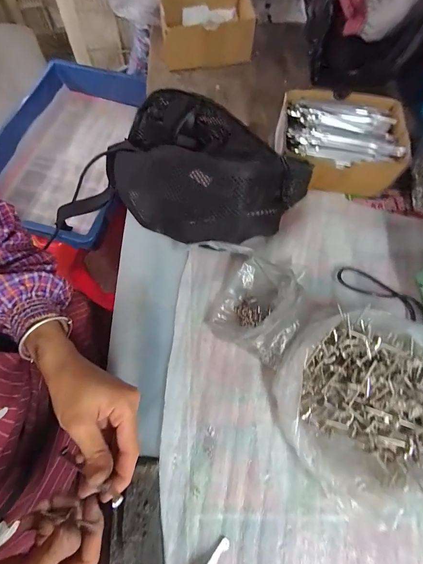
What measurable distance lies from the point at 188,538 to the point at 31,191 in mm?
652

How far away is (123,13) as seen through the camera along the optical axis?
0.65m

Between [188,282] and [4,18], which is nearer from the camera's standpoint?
[188,282]

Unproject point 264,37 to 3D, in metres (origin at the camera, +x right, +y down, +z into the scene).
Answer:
(0.100, -0.487, 0.582)

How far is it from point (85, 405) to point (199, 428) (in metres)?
0.14

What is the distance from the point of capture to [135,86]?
0.65 meters

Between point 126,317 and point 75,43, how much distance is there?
1017mm

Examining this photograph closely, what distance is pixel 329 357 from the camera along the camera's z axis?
345 mm

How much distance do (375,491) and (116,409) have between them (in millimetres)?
256

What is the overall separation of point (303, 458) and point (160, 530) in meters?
0.15

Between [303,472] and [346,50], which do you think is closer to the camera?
[303,472]

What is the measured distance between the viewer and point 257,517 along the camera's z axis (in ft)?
1.01

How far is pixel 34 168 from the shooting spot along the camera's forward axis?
2.012ft

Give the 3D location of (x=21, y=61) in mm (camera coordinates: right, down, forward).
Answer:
(-875, -1015, 1260)

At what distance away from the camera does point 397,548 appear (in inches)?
11.98

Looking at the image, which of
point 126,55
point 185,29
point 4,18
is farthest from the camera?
point 4,18

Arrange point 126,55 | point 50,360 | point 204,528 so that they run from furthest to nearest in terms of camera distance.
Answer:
1. point 126,55
2. point 204,528
3. point 50,360

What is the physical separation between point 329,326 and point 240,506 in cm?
20.8

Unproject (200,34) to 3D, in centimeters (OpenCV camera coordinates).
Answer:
(-2.3, -42.5, 49.2)

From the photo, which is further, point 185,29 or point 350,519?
point 185,29

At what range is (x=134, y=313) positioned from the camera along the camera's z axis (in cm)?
37.8

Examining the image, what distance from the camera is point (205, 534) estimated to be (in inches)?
11.88

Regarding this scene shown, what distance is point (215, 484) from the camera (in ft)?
1.02
